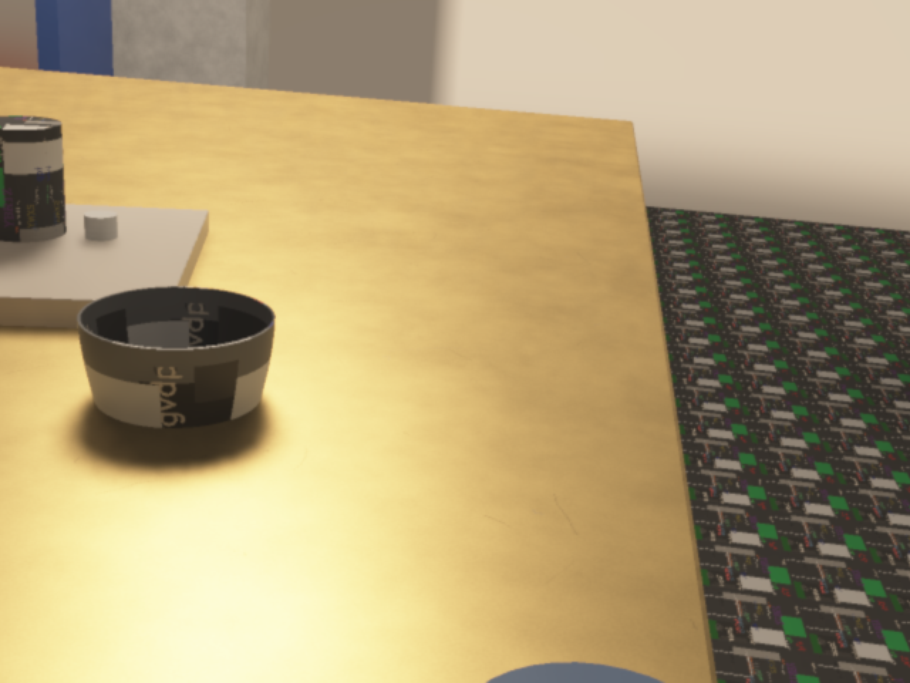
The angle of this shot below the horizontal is 20 degrees.
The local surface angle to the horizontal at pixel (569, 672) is 0 degrees.
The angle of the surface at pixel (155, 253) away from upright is 90 degrees.
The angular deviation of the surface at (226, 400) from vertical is 11 degrees.
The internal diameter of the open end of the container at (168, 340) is 7.1 cm.
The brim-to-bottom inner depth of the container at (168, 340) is 3.0 cm.
